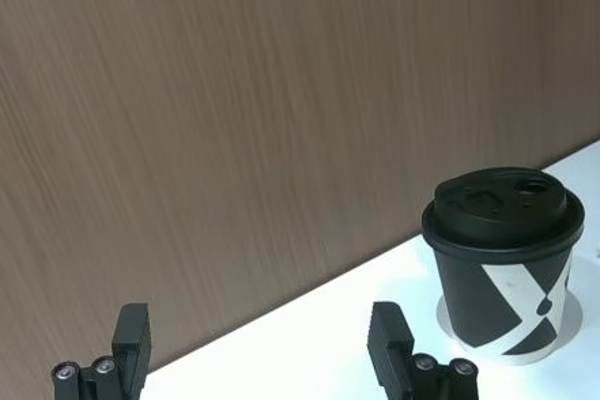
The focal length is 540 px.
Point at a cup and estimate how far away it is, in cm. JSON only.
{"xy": [504, 227], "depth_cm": 29.0}
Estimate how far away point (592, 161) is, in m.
0.533
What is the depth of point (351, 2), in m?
0.406
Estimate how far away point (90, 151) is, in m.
0.356
